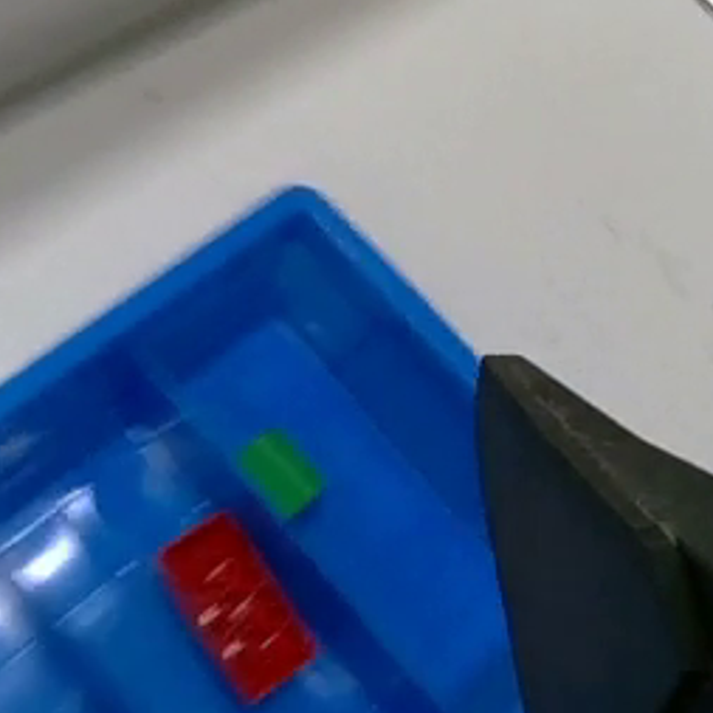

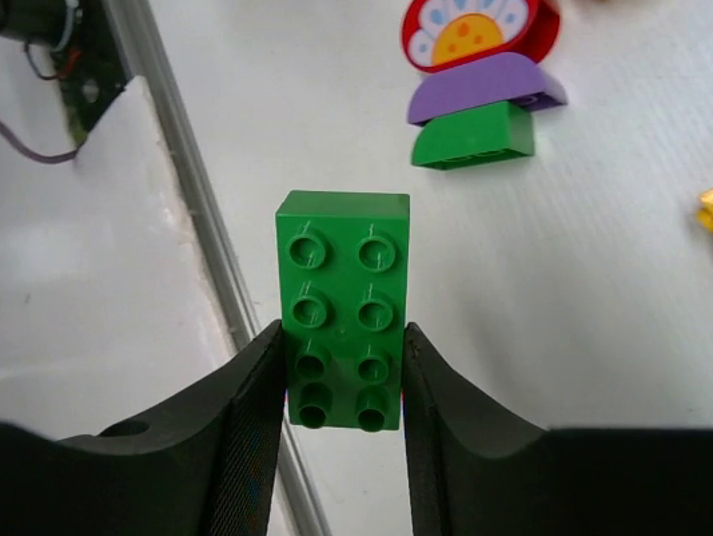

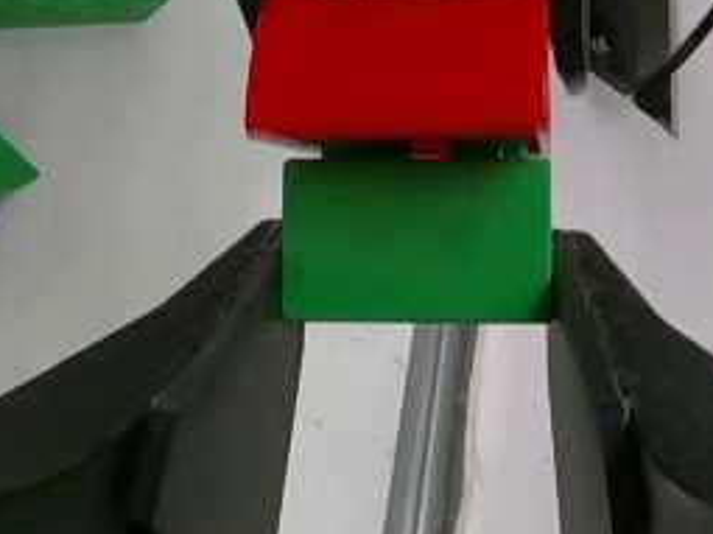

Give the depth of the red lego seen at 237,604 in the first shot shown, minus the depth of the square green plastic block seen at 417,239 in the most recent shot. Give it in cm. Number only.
28.2

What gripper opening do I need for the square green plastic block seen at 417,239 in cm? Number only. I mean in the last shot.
1.8

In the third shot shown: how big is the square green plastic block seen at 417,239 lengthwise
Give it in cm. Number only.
3.1

